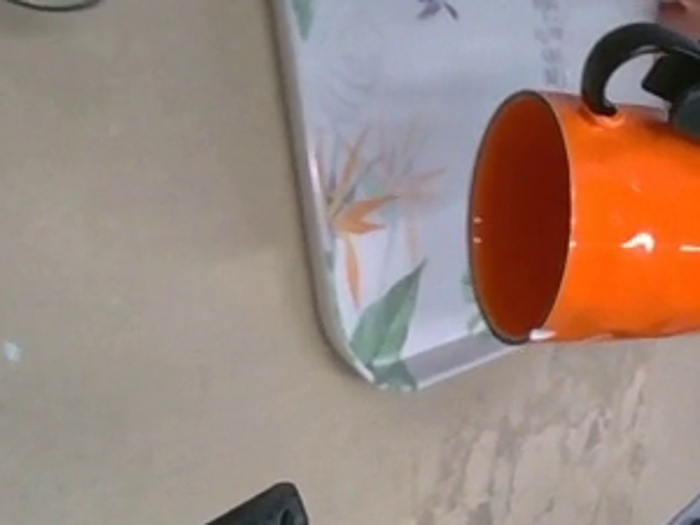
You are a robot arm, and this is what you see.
What's the depth of the spot at pixel (547,190) in this frame? Tell me briefly. It's roughly 35.6 cm from the lens.
What's the depth of the spot at pixel (687,82) in this frame? Tell me briefly. It's roughly 31.5 cm from the lens.
What's the depth of the spot at pixel (120,68) in this frame? Tell me briefly. It's roughly 37.3 cm from the lens.
What's the depth of the spot at pixel (274,355) in this frame? Tell me briefly. It's roughly 41.6 cm from the lens.
What's the depth of the spot at pixel (442,113) in this frame? Tell me briefly. It's roughly 49.4 cm from the lens.
What's the depth of the spot at pixel (355,388) in this frame? Tell me briefly. It's roughly 45.0 cm from the lens.
what is distance of the spot at pixel (162,22) to the camera
Tell me briefly. I'd say 38.5 cm.
What is the distance between the spot at pixel (355,388) and the spot at pixel (547,190), measured point to point? Tell me briefly. My estimate is 14.0 cm.
